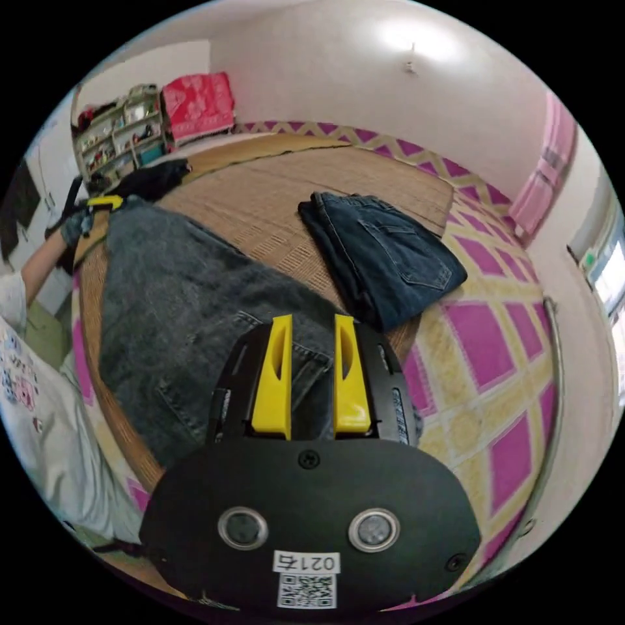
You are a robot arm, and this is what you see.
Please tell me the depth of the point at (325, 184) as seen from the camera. 0.586 m
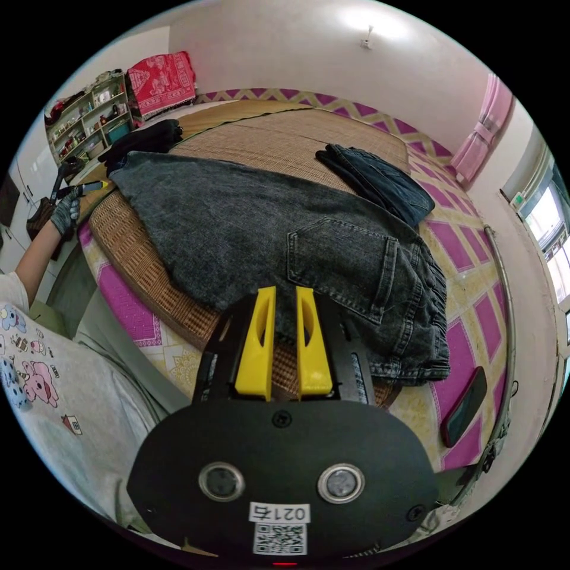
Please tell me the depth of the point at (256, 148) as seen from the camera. 0.470 m
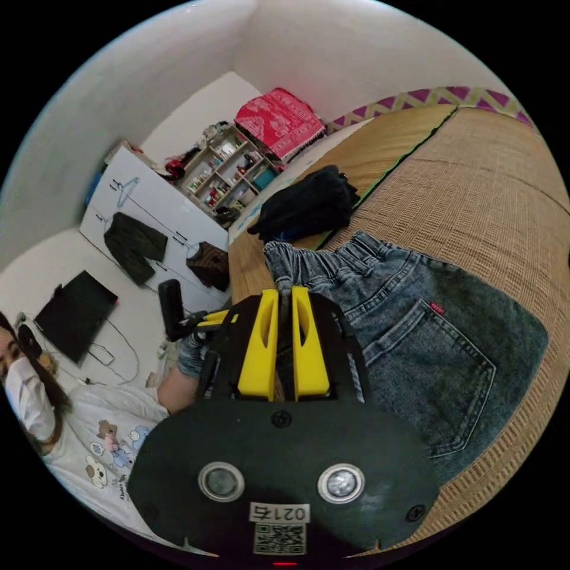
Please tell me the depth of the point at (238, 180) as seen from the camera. 2.270 m
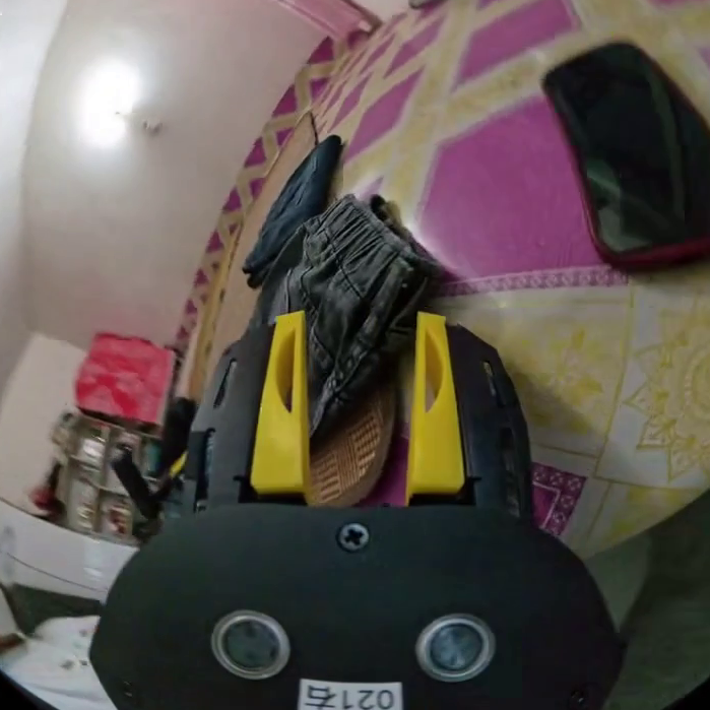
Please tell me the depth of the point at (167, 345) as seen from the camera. 3.082 m
